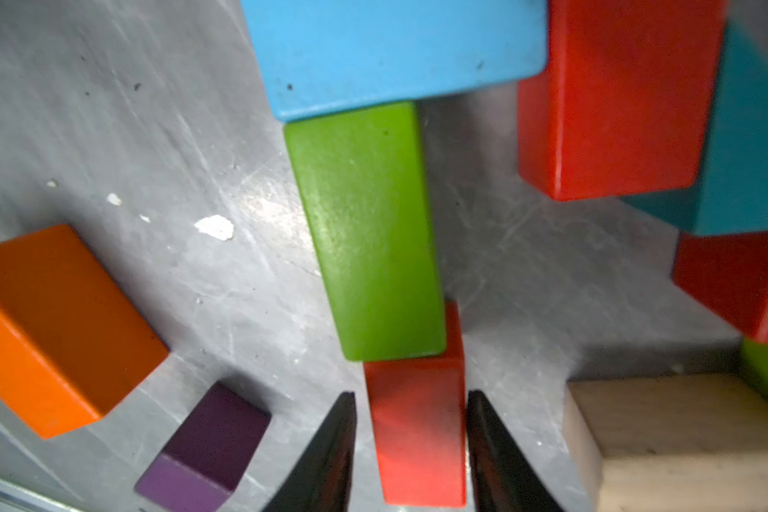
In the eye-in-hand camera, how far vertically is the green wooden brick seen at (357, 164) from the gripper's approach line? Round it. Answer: 7 centimeters up.
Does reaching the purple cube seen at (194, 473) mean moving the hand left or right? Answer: Left.
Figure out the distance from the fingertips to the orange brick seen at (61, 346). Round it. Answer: Roughly 11 centimeters.
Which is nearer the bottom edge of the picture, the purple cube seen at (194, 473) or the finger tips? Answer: The purple cube seen at (194, 473).
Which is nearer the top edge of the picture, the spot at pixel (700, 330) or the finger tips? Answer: The spot at pixel (700, 330).
